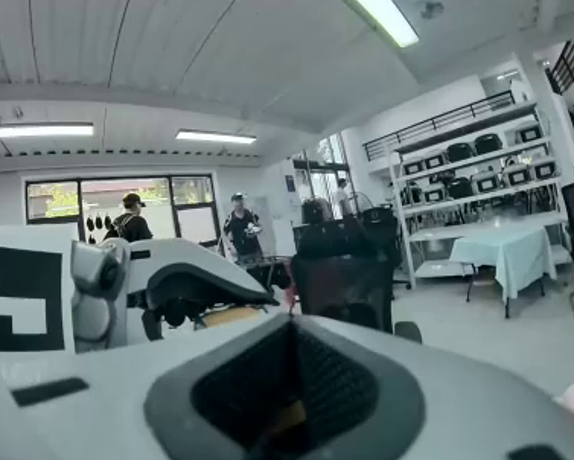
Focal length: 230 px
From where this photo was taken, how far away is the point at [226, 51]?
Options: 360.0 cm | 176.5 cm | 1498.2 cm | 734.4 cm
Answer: 176.5 cm
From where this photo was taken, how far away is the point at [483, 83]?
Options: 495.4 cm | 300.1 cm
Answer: 495.4 cm
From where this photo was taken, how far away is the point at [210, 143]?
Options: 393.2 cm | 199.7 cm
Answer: 393.2 cm
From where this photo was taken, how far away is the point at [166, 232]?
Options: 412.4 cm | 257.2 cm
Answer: 412.4 cm
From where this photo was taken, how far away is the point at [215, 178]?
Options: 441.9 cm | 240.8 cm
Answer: 441.9 cm
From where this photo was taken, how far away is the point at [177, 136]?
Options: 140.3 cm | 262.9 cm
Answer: 262.9 cm
